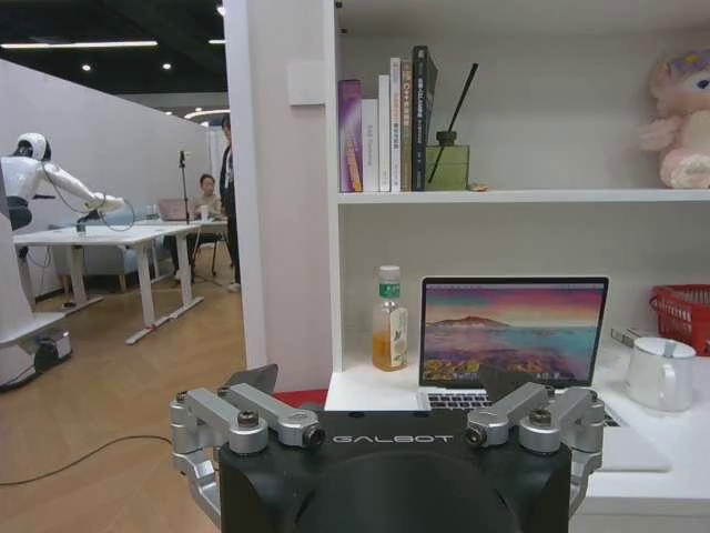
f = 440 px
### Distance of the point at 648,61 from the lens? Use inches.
37 inches

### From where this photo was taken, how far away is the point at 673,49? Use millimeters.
924 millimeters

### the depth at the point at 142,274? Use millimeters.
3152 millimeters

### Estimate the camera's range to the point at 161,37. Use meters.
5.29 meters

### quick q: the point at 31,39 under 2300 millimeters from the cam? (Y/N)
N

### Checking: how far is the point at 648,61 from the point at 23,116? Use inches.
181 inches

